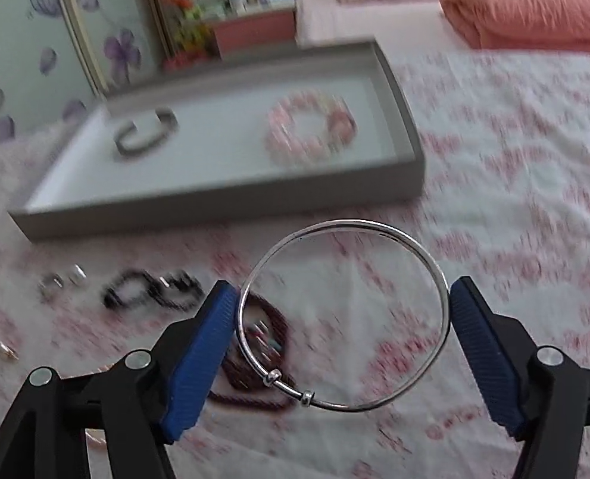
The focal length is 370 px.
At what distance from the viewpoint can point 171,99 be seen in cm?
37.3

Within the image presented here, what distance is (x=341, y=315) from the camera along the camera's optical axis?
18.0 cm

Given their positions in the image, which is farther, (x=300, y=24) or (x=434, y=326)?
(x=300, y=24)

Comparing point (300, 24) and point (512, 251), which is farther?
point (300, 24)

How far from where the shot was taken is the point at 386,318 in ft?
0.568

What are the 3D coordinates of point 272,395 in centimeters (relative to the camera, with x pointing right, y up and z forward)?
(-1.2, -7.2, 15.9)

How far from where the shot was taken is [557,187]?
197 millimetres

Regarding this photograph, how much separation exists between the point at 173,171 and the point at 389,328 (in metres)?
0.208

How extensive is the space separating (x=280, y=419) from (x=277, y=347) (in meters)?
0.036

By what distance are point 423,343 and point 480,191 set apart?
111mm

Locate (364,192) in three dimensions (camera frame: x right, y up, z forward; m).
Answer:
(0.040, 0.027, 0.209)

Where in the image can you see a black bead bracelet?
(152, 289)

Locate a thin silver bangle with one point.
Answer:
(346,316)

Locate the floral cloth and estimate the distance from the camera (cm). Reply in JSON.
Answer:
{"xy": [584, 221], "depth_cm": 17.5}

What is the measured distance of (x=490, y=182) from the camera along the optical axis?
0.213 m

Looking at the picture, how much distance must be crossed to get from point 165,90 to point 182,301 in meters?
0.272

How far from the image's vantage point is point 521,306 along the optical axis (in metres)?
0.157

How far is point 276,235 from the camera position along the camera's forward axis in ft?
0.729

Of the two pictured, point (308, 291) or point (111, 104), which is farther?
point (111, 104)

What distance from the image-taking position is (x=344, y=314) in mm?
179
